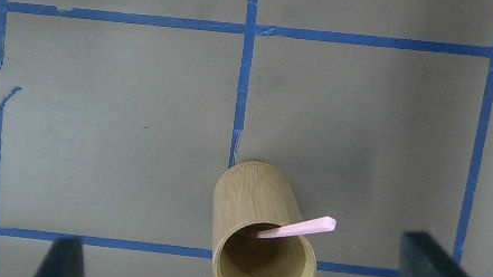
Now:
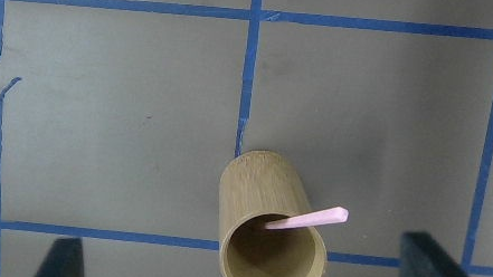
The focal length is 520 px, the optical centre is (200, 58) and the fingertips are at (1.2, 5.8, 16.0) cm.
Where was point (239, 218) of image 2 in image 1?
[232, 227]
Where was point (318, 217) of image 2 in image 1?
[308, 226]
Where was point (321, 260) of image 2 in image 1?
[311, 269]
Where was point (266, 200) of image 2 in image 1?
[258, 209]
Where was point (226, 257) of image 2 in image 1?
[219, 264]
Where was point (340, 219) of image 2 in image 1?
[329, 228]
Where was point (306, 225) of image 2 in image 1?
[297, 234]
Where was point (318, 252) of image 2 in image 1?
[308, 261]
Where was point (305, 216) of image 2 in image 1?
[296, 225]
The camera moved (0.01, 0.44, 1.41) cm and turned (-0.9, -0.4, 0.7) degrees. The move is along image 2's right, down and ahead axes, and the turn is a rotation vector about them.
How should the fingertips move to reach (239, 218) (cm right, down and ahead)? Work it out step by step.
Same point in image 1: (232, 227)
Lens distortion: small
Without the rotation = (232, 227) rotated by (0.9, 0.4, -0.7) degrees = (237, 218)
Shift in x = 237 − 239 = -2 px, too small to triangulate
Depth ≈ 39.5 cm
Right of the camera = (x − centre x) × depth / focal length = (239 − 200) × 39.5 / 520 = 3.0 cm
Down from the camera = (y − centre y) × depth / focal length = (218 − 58) × 39.5 / 520 = 12.2 cm
From the fingertips = (right, down, depth) − fingertips = (3.0, 12.2, 39.5) − (1.2, 5.8, 16.0) = (1.8, 6.4, 23.5) cm
Is that point where the fingertips would close? no
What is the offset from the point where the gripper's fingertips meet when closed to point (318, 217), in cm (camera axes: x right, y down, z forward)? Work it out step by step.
Same point in image 1: (308, 226)
Lens distortion: small
Without the rotation = (308, 226) rotated by (0.9, 0.4, -0.7) degrees = (313, 216)
Shift in x = 313 − 318 = -5 px, too small to triangulate
Depth ≈ 32.9 cm
Right of the camera = (x − centre x) × depth / focal length = (318 − 200) × 32.9 / 520 = 7.5 cm
Down from the camera = (y − centre y) × depth / focal length = (217 − 58) × 32.9 / 520 = 10.1 cm
From the fingertips = (right, down, depth) − fingertips = (7.5, 10.1, 32.9) − (1.2, 5.8, 16.0) = (6.3, 4.3, 16.9) cm
Is that point where the fingertips would close? no
